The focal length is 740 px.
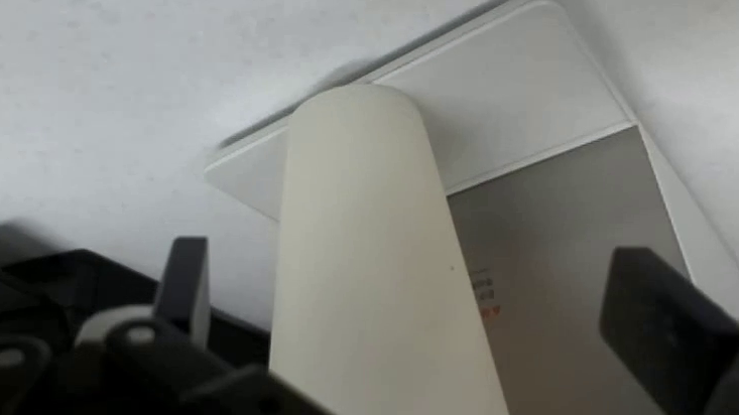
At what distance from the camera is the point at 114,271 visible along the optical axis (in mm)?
459

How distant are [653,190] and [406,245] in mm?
129

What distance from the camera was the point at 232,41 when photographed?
0.308 meters

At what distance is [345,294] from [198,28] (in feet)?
0.430

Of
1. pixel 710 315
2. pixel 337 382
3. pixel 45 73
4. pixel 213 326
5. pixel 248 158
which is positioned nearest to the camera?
pixel 710 315

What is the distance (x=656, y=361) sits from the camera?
0.488 feet

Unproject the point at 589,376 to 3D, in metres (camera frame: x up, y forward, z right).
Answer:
(-0.068, 0.315, 0.087)

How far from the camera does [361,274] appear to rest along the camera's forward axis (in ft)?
0.834

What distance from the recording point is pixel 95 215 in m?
0.414

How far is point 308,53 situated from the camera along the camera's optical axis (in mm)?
319

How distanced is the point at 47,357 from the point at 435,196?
0.649 feet

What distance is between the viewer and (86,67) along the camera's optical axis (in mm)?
312

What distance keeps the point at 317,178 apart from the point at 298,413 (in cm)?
19.7

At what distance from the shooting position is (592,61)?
12.19 inches

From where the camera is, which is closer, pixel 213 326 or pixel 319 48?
pixel 319 48

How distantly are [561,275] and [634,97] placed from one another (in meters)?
0.095

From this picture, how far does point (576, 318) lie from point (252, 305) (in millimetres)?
267

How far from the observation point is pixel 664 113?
37.9 centimetres

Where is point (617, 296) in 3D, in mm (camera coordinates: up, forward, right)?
(-19, 164, 51)

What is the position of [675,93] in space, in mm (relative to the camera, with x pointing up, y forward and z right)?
(54, 366, 141)

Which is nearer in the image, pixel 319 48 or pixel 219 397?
pixel 219 397

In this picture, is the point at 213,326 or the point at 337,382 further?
the point at 213,326

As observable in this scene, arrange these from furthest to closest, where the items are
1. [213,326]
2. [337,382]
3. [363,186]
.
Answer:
[213,326] > [363,186] > [337,382]
